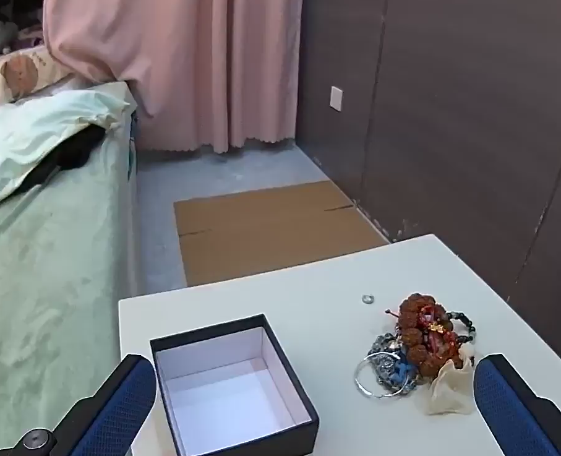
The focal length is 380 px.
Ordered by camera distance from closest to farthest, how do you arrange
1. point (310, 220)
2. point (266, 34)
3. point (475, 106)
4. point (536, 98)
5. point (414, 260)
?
point (414, 260), point (536, 98), point (475, 106), point (310, 220), point (266, 34)

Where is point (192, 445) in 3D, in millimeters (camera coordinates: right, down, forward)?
(-76, 177, 271)

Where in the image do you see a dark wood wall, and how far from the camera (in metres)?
[526, 94], 0.652 metres

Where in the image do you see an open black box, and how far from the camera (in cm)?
(235,398), 31.3 cm

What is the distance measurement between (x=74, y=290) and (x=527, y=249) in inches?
33.87

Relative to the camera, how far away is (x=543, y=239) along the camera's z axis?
67.5 cm

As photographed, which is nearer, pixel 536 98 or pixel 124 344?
pixel 124 344

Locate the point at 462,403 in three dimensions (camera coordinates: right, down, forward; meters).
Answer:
(0.169, 0.164, 0.300)

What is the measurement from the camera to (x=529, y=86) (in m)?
0.64

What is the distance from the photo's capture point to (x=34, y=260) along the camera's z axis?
47.1 cm

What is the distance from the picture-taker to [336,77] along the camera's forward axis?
1.45m

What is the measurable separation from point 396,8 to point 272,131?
93.8 cm

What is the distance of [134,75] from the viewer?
1463mm

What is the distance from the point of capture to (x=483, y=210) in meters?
0.84

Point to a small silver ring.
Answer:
(367, 299)

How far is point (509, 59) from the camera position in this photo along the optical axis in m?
0.67

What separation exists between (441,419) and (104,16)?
64.90 inches

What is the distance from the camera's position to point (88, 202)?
0.61 meters

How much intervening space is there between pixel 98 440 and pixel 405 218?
118.8cm

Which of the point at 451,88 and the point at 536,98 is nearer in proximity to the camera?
the point at 536,98
